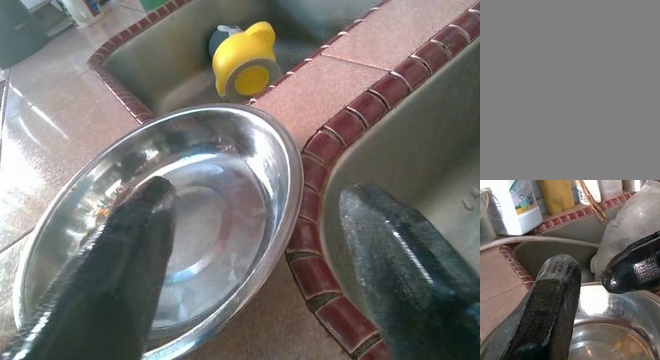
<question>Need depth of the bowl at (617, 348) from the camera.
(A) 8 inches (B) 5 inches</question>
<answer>A</answer>
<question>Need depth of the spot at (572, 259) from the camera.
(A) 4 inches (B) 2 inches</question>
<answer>A</answer>
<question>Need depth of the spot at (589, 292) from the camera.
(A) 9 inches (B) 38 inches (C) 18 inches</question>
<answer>A</answer>
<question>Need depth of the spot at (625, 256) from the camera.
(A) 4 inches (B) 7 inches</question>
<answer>B</answer>
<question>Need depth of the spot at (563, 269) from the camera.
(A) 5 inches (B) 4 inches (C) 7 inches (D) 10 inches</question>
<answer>B</answer>
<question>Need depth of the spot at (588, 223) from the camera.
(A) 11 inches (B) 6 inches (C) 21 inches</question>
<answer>C</answer>
